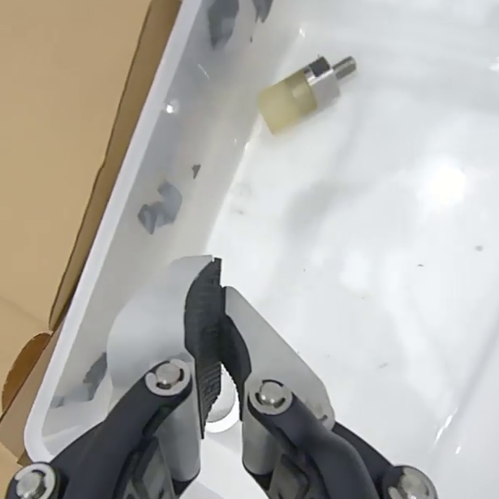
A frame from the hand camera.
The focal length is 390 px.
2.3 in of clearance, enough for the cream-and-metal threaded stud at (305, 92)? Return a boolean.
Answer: true
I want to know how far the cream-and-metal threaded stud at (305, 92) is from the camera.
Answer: 22.2 cm
